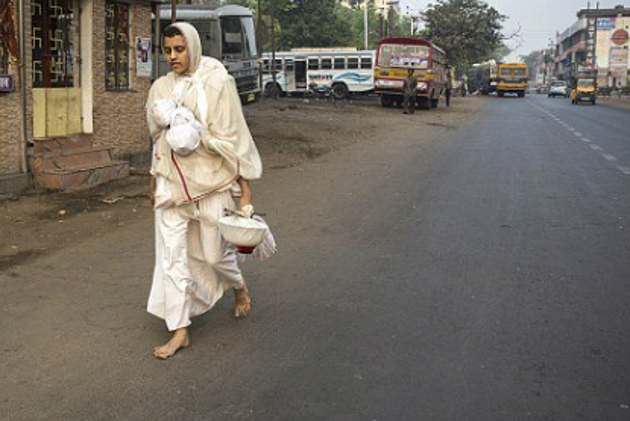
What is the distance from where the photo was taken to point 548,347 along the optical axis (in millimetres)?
4325

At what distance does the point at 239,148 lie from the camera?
439 cm

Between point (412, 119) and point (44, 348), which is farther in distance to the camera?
point (412, 119)

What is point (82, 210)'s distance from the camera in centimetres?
904

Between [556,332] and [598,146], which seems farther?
[598,146]

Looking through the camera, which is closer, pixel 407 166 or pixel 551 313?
pixel 551 313

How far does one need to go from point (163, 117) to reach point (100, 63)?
8.33 metres

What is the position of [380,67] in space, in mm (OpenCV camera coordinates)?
(2863, -6284, 34148)

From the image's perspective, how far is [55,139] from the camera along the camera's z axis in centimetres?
1120

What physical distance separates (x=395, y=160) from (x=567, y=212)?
6.27m

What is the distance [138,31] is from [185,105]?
932 centimetres

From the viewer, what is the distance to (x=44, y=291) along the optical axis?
5.55m

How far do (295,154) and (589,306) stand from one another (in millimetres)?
11214

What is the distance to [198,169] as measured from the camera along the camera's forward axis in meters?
4.32

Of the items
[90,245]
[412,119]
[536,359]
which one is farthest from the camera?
[412,119]

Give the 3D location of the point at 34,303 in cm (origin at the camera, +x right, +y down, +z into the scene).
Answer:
(-193, 64, 524)

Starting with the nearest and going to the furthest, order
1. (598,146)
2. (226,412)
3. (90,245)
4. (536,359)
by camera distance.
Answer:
(226,412), (536,359), (90,245), (598,146)

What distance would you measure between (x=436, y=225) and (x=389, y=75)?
26825mm

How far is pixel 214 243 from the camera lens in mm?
4427

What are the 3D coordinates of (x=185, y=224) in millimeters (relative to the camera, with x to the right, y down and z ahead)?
(-736, 78, 4372)

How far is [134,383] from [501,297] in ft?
8.73

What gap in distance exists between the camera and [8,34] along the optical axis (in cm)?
991

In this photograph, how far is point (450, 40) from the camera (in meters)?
71.9
